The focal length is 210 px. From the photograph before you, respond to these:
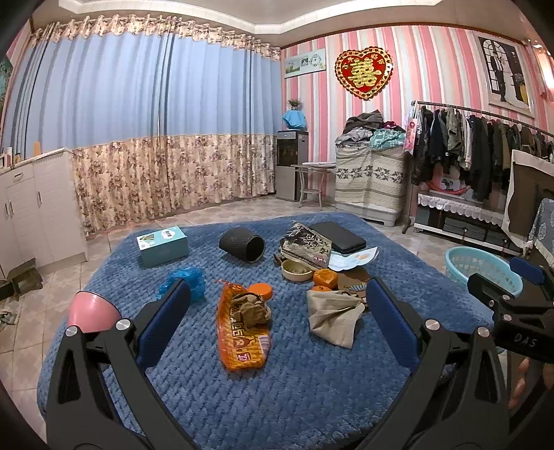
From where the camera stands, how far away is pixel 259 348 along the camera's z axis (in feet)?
0.717

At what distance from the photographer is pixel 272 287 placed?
1.160ft

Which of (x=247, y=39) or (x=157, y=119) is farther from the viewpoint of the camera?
(x=247, y=39)

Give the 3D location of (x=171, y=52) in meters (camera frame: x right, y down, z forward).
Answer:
(-1.281, -2.049, 1.752)

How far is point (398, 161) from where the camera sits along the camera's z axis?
6.057 ft

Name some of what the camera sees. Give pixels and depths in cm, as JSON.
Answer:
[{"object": "orange peel halves", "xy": [325, 277], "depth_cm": 33.4}, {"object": "orange snack wrapper", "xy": [242, 346], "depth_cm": 22.8}, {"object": "crumpled brown paper wad", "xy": [253, 308], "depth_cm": 25.1}, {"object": "crumpled blue plastic bag", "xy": [196, 281], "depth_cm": 30.0}, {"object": "blue knitted blanket", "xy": [312, 398], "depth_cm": 15.9}]

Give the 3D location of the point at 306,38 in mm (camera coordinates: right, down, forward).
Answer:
(466, -2890, 2458)

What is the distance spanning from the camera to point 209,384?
6.82 inches

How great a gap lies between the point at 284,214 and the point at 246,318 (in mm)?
2249

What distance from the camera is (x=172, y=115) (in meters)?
2.070

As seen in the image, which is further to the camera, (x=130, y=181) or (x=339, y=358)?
(x=130, y=181)

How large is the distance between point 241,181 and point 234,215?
763 mm

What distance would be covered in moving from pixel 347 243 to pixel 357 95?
2678 mm

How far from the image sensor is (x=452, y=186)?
180.6 centimetres

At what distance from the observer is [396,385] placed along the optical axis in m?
0.156

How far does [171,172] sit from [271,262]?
2315 mm

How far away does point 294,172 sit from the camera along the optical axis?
3.002m
